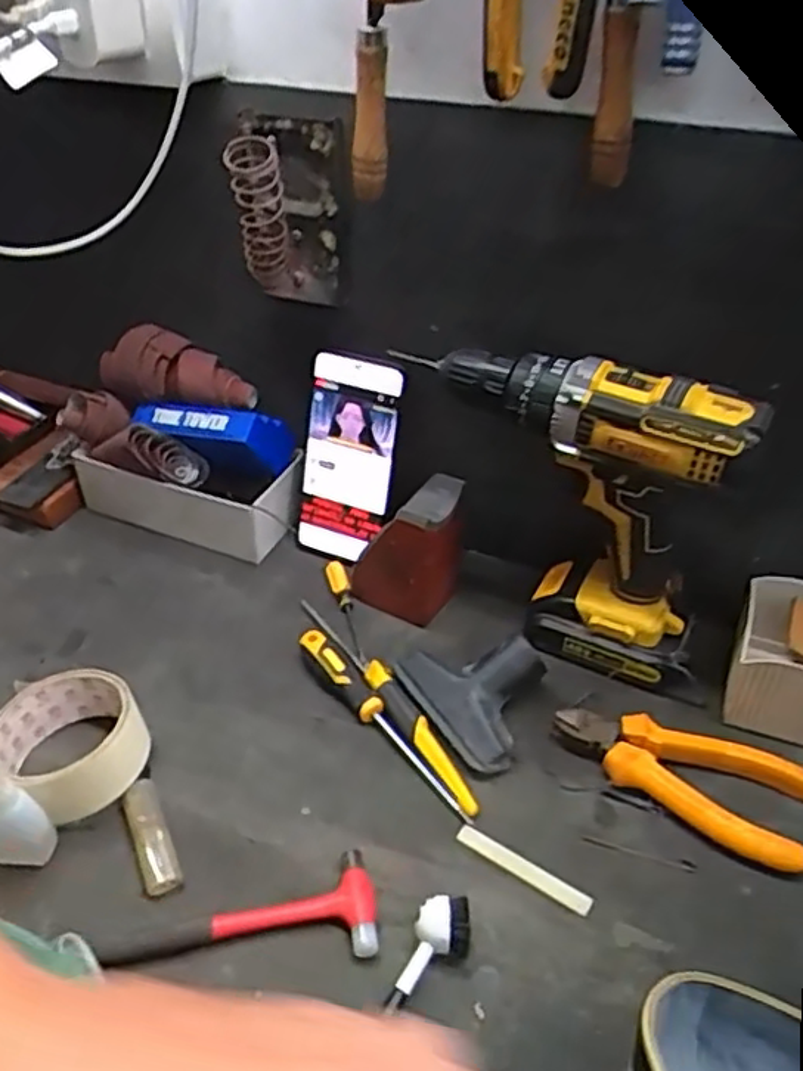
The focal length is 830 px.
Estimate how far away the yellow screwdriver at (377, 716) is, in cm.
52.9
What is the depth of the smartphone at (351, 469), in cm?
63.6
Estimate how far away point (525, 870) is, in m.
0.461
